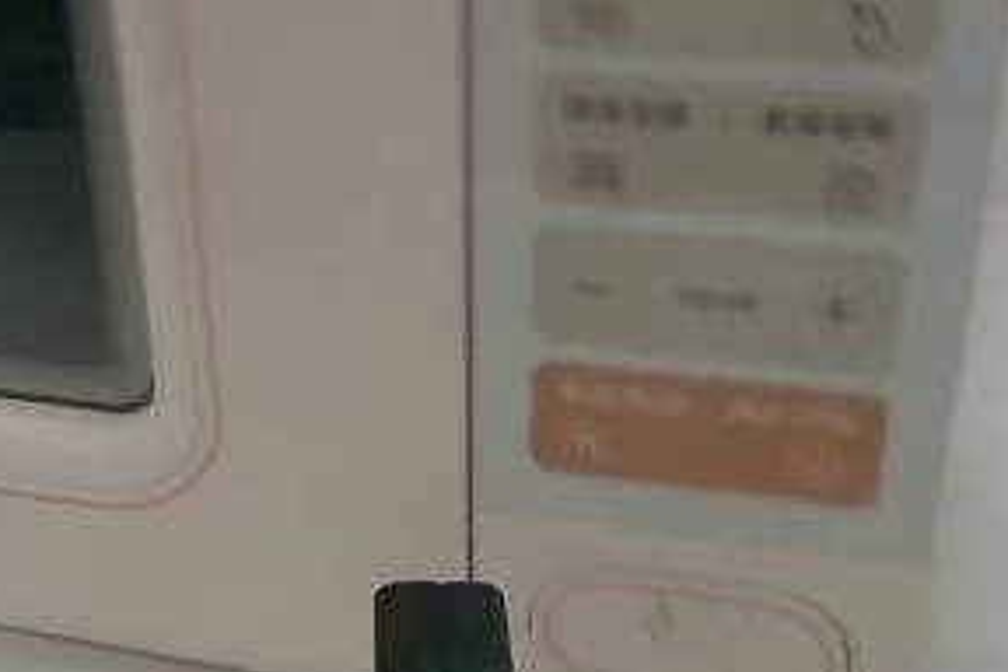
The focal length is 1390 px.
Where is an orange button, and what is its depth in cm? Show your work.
Location: (705, 439)
Endpoints: (534, 414), (882, 452)
Apparent span = √((882 - 534)² + (452 - 414)²) = 350 px
True span ≈ 5.8 cm
Depth = focal length · true span / apparent span = 1390 · 5.8 / 350 = 23.0 cm
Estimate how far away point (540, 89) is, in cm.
21.5
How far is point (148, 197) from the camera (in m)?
0.249
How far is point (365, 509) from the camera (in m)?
0.268
